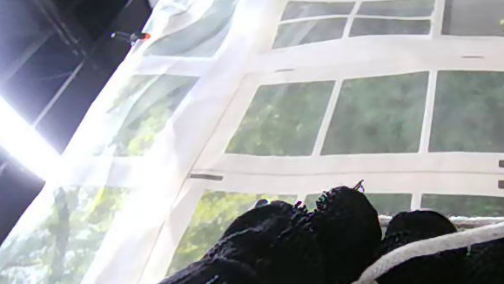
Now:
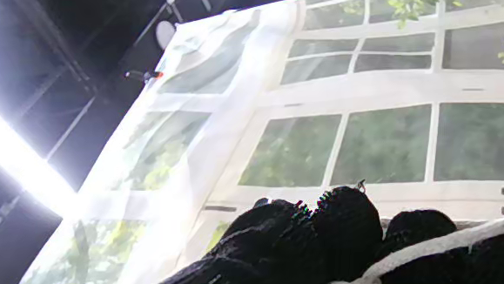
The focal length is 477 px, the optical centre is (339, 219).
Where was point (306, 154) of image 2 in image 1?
[297, 122]
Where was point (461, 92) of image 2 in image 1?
[461, 60]
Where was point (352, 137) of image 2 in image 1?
[345, 104]
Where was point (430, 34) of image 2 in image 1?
out of view
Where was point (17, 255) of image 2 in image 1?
out of view
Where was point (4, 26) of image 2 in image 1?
out of view
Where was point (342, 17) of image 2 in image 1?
out of view
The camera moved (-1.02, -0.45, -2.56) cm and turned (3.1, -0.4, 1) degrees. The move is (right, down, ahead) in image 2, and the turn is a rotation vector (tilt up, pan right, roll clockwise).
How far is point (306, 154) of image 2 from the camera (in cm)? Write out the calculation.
In image 1: (297, 122)
Lens distortion: small
Without the rotation = (297, 122) rotated by (-3.1, 0.4, -1) degrees = (299, 149)
Disparity in x = 299 - 306 = -7 px, too small to triangulate
Depth by eye ~ 78.1 cm
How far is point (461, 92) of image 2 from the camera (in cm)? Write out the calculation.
In image 1: (461, 60)
Lens distortion: small
Without the rotation = (461, 60) rotated by (-3.1, 0.4, -1) degrees = (460, 86)
Disparity in y = 86 - 92 = -6 px, too small to triangulate
Depth by eye ~ 81.0 cm
